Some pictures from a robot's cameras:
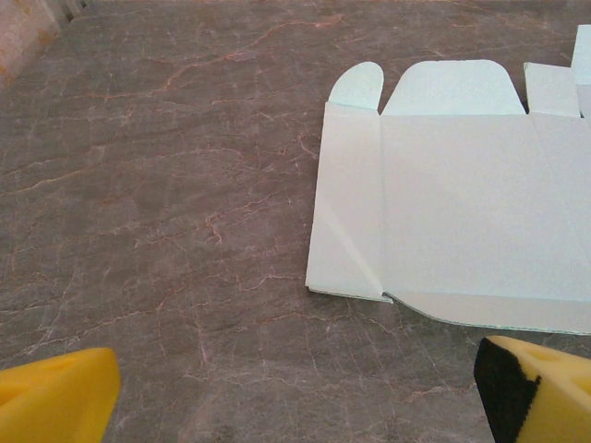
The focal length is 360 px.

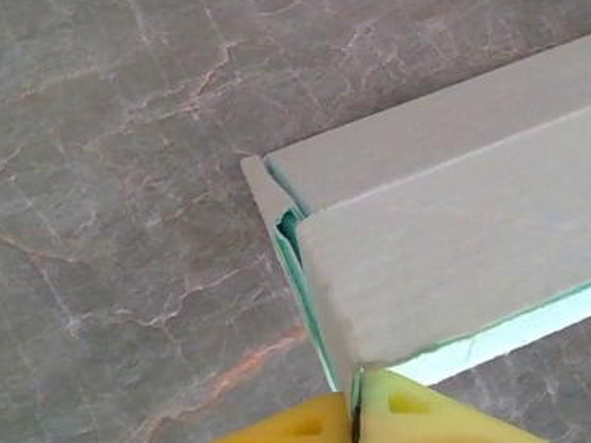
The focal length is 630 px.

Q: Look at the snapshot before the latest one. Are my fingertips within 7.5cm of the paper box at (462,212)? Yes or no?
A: no
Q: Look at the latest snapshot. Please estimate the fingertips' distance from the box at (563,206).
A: Roughly 5.4cm.
